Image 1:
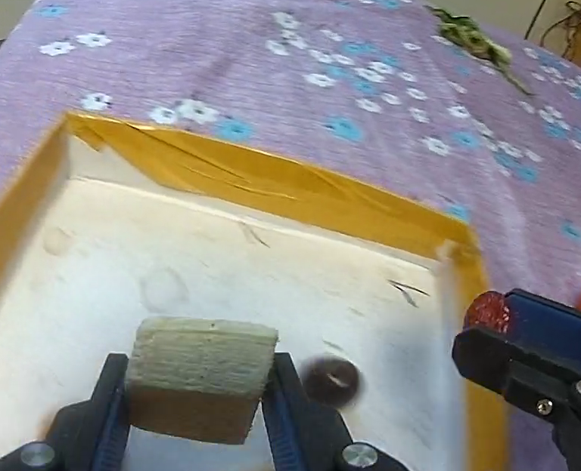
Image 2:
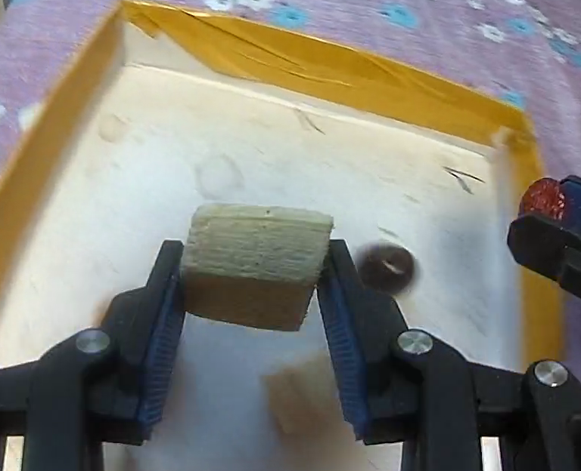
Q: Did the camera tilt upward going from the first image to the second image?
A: no
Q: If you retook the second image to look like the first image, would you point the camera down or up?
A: up
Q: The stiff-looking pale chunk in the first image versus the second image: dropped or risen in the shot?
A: dropped
